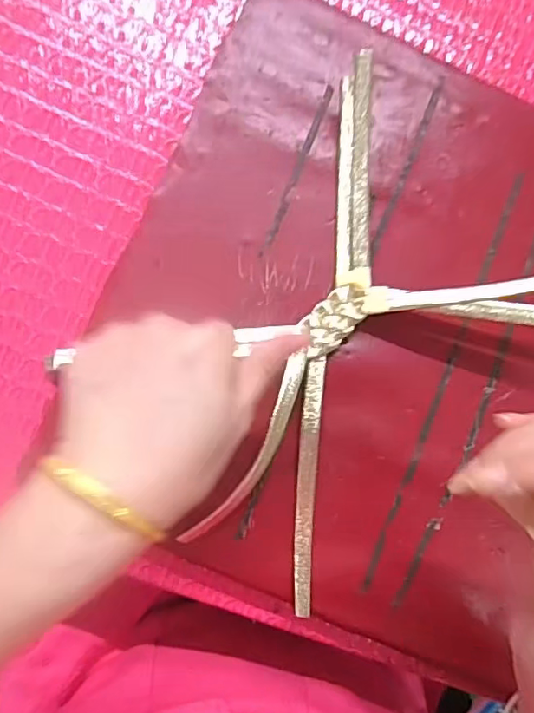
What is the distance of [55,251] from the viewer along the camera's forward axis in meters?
0.314

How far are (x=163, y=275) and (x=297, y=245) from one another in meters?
0.075

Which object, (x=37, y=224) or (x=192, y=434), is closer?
(x=192, y=434)

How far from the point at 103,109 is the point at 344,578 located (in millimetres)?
297

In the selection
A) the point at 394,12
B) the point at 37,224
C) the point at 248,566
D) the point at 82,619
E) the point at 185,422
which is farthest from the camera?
the point at 82,619

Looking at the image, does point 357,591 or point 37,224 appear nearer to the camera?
point 357,591

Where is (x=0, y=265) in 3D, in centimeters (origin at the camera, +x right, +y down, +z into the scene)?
(-15.2, -5.0, 31.2)

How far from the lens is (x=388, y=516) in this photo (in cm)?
29.7

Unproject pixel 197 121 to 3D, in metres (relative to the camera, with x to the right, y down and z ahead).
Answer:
(-0.038, -0.125, 0.311)

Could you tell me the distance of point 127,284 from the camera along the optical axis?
11.66 inches

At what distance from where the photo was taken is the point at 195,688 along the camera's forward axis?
0.328 metres

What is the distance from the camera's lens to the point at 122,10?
13.10 inches

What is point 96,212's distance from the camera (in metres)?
0.318

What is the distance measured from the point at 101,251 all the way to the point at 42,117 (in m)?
0.082

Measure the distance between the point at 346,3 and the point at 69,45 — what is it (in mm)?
161

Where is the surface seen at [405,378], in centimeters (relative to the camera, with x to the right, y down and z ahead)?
(7.7, 1.4, 30.9)

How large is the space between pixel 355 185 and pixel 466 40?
0.129 metres

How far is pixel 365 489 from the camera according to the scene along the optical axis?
29.7 cm

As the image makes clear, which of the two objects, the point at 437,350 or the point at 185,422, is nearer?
the point at 185,422

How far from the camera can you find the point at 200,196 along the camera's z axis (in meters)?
0.305

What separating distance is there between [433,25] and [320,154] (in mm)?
114

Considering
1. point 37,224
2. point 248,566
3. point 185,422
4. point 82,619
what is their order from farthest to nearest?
point 82,619 > point 37,224 > point 248,566 > point 185,422

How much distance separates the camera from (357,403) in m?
0.306
